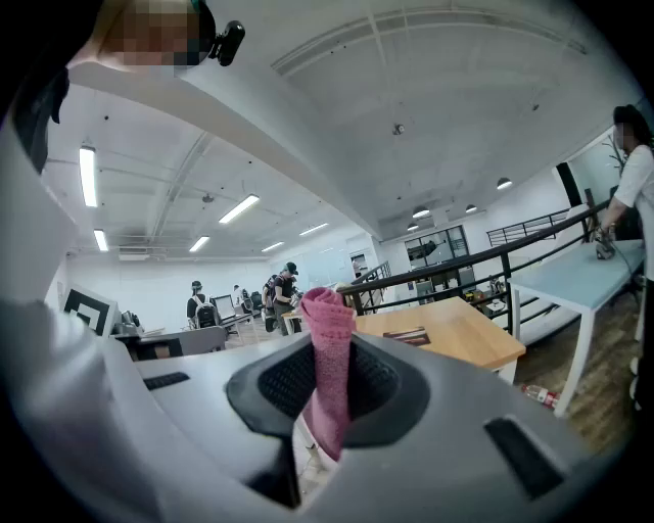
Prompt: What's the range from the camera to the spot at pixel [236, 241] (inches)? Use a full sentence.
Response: The camera sees the spot at pixel [236, 241] at a depth of 232.5 in.

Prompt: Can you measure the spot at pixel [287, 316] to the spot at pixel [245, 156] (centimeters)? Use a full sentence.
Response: In the real scene, the spot at pixel [287, 316] and the spot at pixel [245, 156] are separated by 301.9 cm, point to point.

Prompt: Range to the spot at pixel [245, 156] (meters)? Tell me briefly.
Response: The spot at pixel [245, 156] sits 2.448 m from the camera.

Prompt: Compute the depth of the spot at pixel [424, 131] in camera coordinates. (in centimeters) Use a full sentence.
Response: The spot at pixel [424, 131] has a depth from the camera of 240.6 cm.

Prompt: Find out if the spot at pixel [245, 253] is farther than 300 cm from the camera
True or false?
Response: True.

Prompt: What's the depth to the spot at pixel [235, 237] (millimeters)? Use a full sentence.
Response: In camera coordinates, the spot at pixel [235, 237] has a depth of 5770 mm.

